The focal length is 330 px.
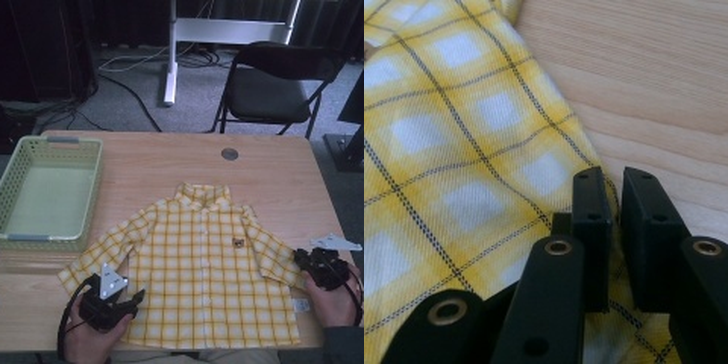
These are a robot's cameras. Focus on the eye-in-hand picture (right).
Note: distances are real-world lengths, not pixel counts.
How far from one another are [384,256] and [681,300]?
0.255 ft

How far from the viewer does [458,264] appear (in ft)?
0.30

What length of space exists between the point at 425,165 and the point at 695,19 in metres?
0.15

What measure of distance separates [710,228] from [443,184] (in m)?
0.09

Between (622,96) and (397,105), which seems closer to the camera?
(397,105)

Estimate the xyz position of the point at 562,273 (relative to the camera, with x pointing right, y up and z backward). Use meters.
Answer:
(0.003, -0.017, -0.063)

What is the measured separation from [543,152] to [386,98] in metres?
0.06

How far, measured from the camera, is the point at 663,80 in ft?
0.47

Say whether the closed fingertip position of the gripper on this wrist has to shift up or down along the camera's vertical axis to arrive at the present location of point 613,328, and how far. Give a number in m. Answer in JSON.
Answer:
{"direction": "down", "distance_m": 0.032}

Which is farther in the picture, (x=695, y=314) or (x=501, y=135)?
(x=501, y=135)

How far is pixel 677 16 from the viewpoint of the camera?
0.16 m

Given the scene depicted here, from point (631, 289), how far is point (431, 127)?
79 millimetres

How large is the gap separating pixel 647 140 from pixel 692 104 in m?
0.03

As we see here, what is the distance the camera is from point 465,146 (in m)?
0.11

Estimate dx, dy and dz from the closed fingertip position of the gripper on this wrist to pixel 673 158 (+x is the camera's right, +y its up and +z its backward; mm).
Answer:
(29, 16, -12)

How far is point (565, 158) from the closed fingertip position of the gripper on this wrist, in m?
0.02

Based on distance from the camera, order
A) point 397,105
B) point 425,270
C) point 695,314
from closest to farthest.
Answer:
point 695,314
point 425,270
point 397,105

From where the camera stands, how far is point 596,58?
150mm

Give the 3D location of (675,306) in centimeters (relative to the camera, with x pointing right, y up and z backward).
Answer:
(2.9, -2.8, -7.2)

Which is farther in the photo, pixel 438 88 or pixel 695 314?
pixel 438 88

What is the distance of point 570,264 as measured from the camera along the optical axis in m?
0.07

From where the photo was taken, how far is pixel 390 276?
93 mm

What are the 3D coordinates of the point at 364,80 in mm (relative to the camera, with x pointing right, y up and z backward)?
(-63, 35, -121)

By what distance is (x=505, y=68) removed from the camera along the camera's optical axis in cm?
13.2

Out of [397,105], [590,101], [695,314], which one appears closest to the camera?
[695,314]

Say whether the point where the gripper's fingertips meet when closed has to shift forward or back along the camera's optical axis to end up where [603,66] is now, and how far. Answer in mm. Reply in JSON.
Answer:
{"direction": "forward", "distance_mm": 37}

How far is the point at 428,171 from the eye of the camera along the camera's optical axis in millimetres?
102
